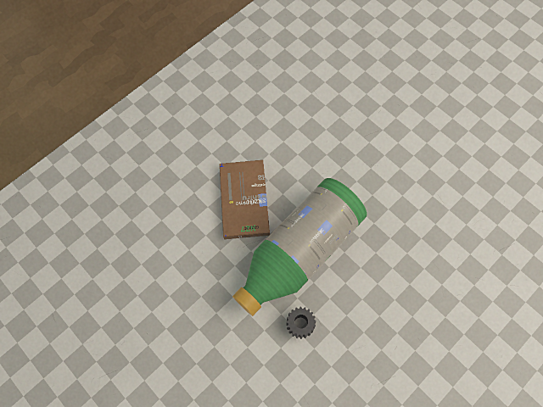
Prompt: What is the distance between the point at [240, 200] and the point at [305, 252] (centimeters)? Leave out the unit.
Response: 11.7

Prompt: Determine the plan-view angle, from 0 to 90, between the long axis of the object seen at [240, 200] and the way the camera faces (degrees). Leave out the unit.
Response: 3

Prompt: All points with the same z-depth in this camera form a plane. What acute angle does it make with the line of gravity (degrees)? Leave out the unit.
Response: 68

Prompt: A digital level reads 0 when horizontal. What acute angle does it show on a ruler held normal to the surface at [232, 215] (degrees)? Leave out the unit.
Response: 90

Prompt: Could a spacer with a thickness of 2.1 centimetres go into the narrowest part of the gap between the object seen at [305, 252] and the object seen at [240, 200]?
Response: no

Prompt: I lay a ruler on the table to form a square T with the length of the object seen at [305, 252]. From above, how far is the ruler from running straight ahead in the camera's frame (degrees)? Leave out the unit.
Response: 47

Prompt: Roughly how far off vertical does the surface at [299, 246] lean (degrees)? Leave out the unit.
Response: 80

